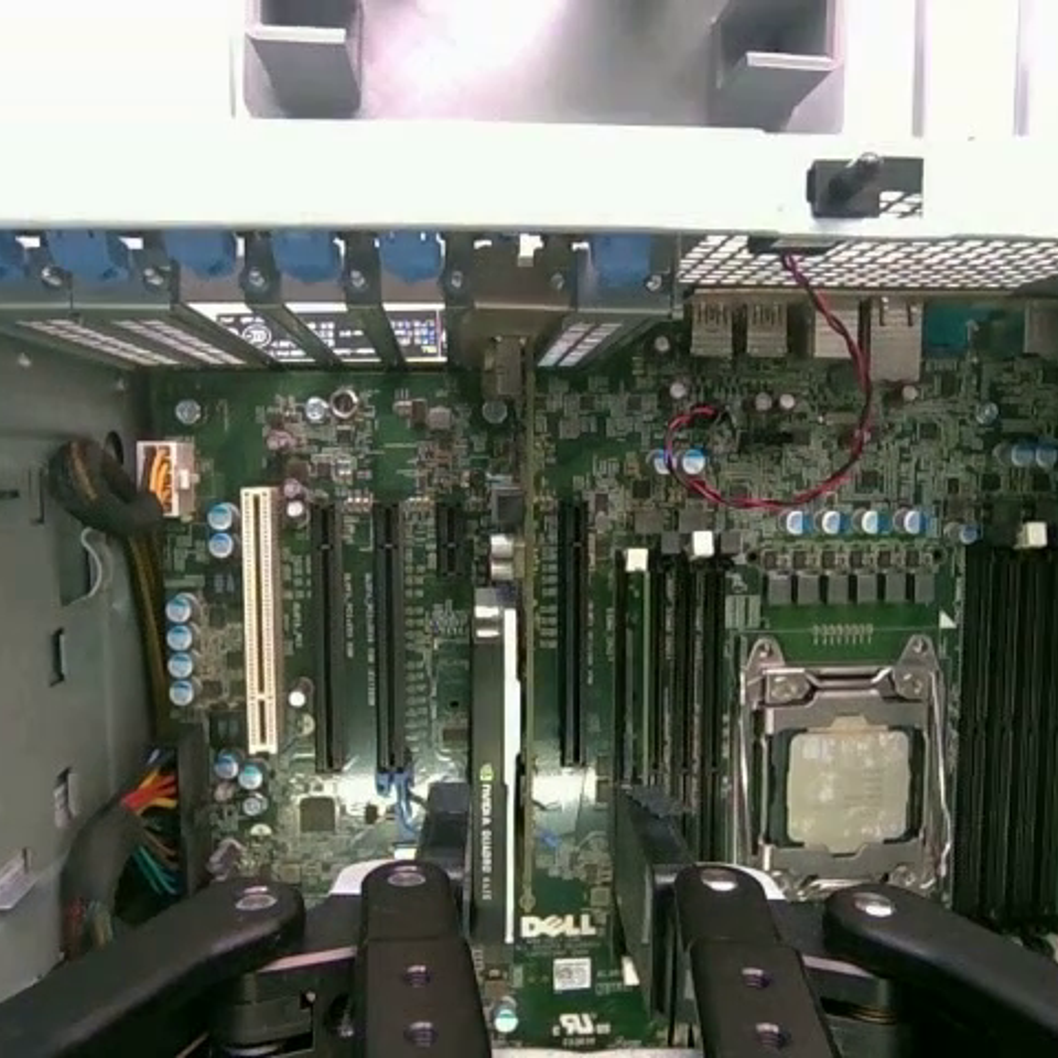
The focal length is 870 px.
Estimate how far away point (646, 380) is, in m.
0.291
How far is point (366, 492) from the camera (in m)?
0.288
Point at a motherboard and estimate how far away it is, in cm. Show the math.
Pixel: (444, 578)
Edges: (171, 701), (963, 656)
Size in the image = sqrt((963 - 171)**2 + (701 - 656)**2) = 793 px
Real size ~ 27.2 cm
Depth = focal length * real size / size in the image = 870 * 27.2 / 793 = 29.8 cm
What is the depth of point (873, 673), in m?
0.299
